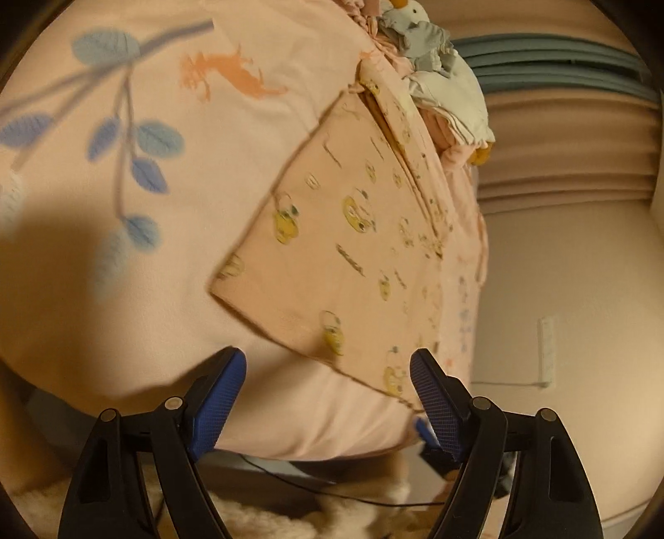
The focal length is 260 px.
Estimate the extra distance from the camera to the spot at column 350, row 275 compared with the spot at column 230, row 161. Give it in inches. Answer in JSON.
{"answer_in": 3.0}
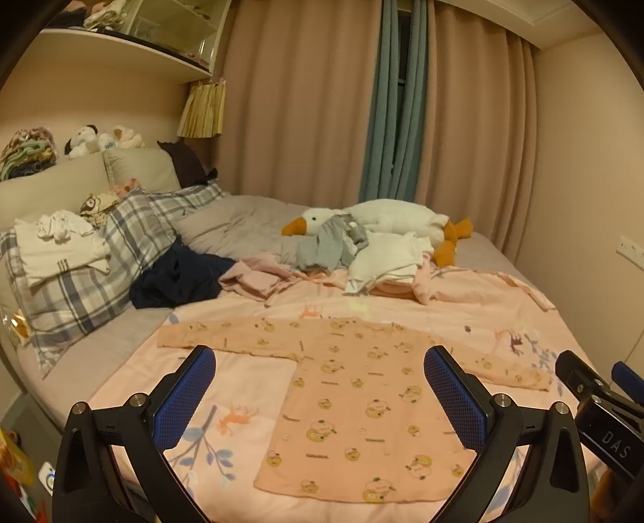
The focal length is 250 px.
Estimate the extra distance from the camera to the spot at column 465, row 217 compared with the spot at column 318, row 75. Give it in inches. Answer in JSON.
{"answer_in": 9.2}
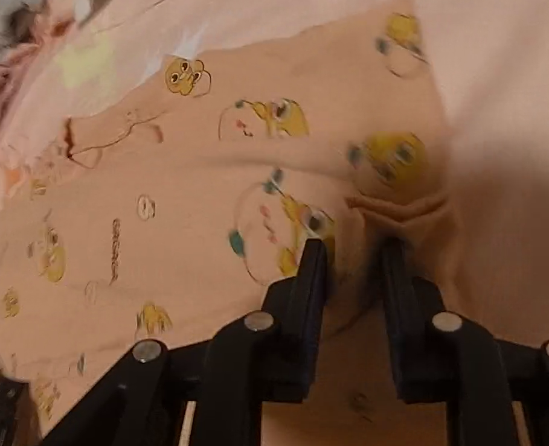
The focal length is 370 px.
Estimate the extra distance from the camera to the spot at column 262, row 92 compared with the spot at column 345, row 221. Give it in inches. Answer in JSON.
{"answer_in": 1.5}
